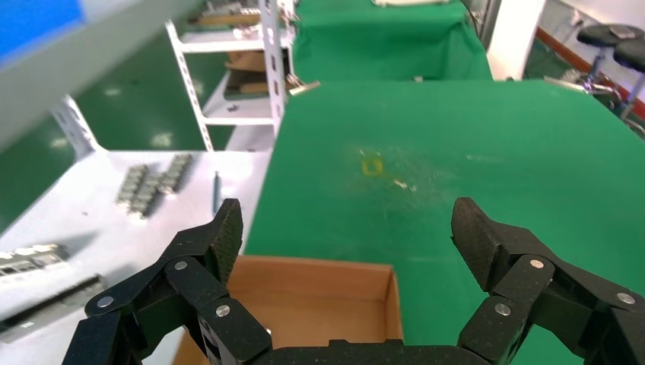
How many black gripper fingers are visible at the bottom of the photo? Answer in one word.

Two

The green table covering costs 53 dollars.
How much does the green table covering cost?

The green table covering costs 53 dollars.

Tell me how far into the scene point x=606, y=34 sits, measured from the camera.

The camera is separated from point x=606, y=34 by 199 centimetres.

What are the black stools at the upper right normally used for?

They are normally used for sitting on.

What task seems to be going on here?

A gripper with its jaws open seems to be working above a brown box at a workbench, perhaps to pick or place something.

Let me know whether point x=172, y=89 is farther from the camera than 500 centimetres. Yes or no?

no

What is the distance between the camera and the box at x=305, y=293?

The box at x=305, y=293 appears at a camera distance of 36 centimetres.

